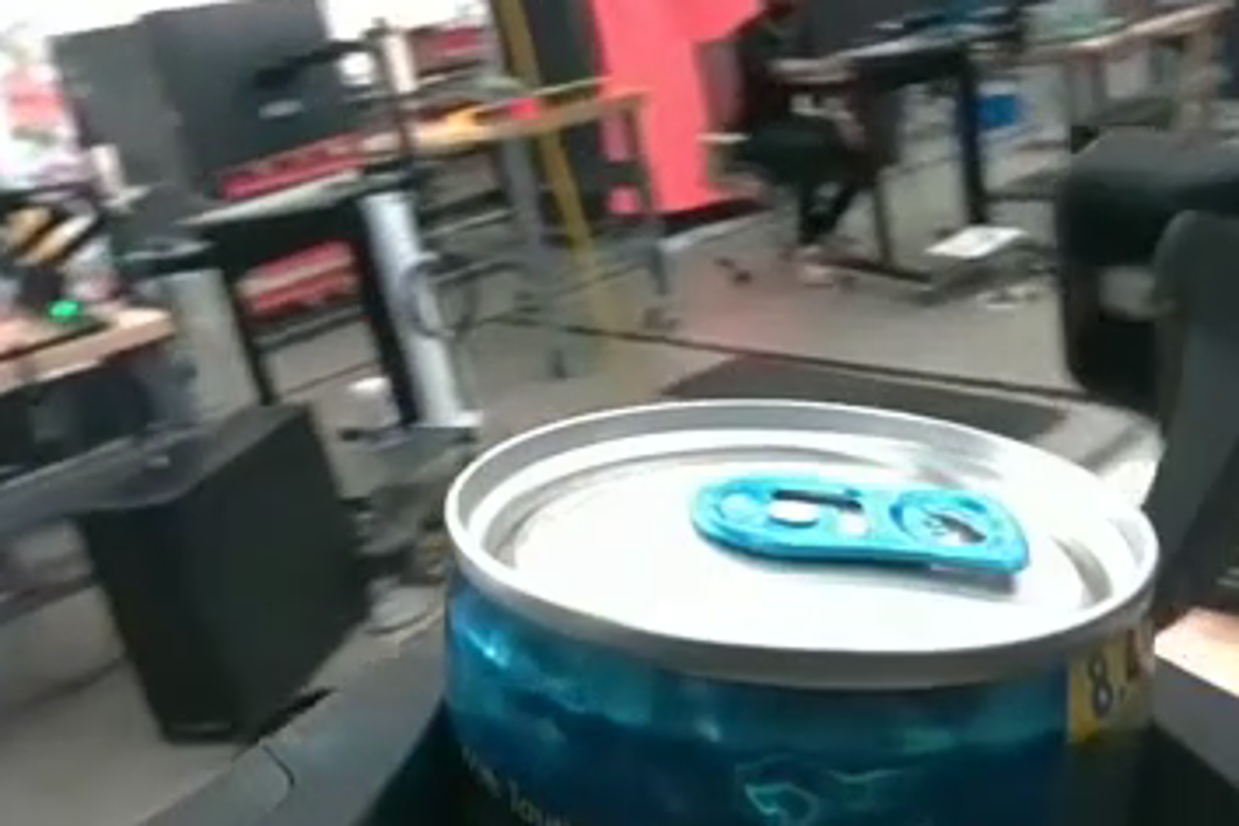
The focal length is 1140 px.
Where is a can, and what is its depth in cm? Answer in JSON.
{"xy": [799, 736], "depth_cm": 6.6}
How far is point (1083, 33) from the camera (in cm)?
448.4
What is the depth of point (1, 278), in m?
3.08
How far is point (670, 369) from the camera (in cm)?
432.3
